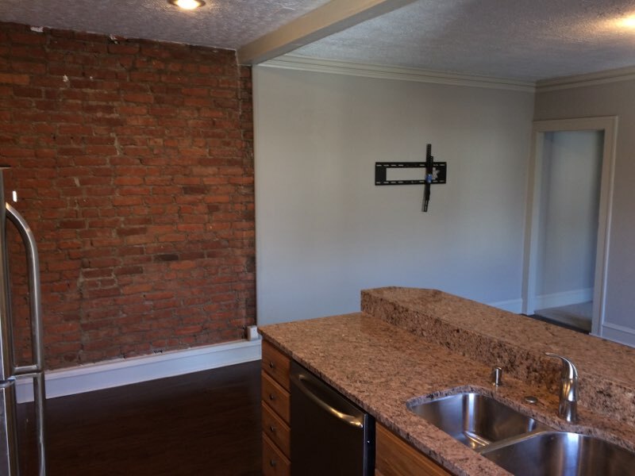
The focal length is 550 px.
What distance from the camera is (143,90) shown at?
12.7ft

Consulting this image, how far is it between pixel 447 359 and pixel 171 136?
2.73 metres

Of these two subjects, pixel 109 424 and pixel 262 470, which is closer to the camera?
pixel 262 470

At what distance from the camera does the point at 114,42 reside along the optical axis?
3.74 m

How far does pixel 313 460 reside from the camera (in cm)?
212

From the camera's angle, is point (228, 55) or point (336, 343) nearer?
point (336, 343)

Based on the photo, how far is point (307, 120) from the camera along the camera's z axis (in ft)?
14.9

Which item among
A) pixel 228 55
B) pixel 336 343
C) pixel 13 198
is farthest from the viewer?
pixel 228 55

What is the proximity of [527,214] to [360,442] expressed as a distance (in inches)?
189

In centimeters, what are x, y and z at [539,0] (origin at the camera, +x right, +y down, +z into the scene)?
(119, -127, 292)

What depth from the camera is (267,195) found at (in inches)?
174

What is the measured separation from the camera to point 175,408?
12.0 ft

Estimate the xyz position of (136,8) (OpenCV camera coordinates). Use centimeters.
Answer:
(-101, -128, 304)

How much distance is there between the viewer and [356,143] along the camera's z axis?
480cm

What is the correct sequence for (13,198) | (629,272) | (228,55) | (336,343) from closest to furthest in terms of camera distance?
(13,198) → (336,343) → (228,55) → (629,272)

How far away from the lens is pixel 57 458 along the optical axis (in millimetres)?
3004

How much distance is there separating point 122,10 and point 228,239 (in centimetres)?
184

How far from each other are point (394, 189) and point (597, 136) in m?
2.84

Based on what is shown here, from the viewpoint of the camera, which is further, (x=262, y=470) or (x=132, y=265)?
(x=132, y=265)

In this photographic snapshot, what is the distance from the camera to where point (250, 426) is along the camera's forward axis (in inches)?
134

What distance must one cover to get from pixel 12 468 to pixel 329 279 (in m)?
3.40

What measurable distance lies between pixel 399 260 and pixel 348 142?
124 cm

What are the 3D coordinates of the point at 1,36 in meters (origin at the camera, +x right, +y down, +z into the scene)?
(-1.98, -1.27, 3.42)
